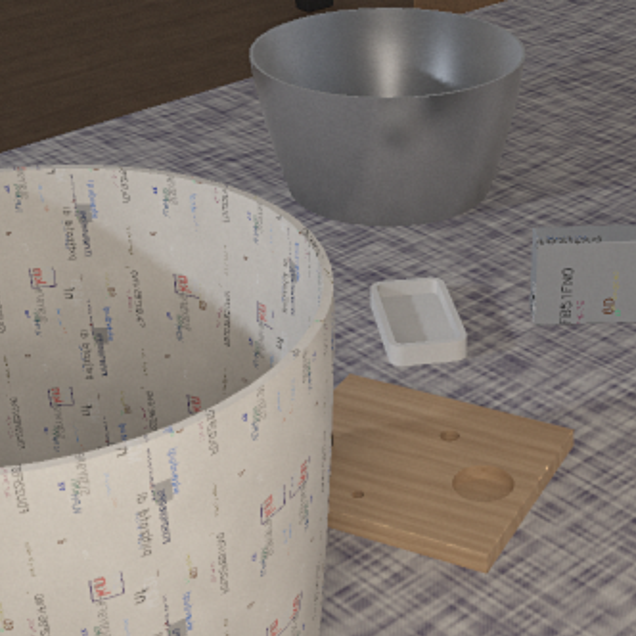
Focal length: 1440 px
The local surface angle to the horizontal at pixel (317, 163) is 76°.
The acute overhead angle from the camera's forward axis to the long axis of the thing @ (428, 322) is 6°.
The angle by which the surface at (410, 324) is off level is 0°.
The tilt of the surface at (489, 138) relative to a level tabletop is 77°.
